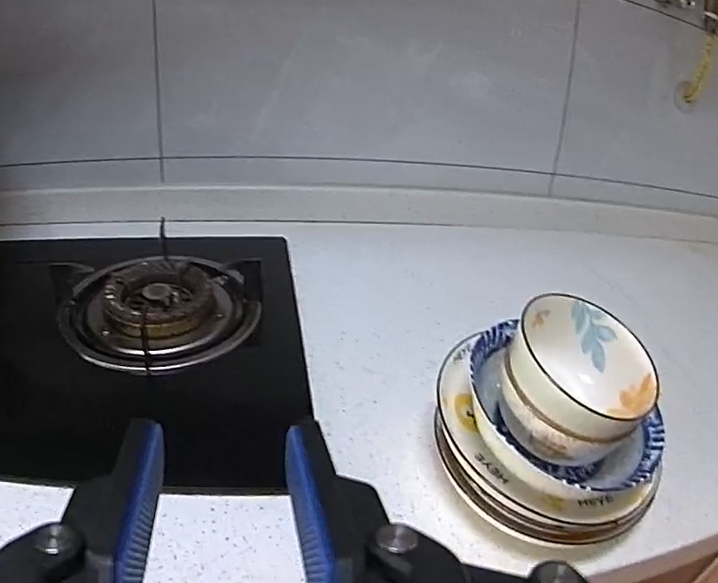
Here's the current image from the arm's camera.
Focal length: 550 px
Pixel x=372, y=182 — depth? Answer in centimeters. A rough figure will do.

Roughly 75 cm.

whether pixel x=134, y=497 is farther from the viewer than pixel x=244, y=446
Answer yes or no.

No

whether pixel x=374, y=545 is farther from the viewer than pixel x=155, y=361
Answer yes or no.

No

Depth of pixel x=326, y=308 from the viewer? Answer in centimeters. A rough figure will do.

Maybe 56 cm.

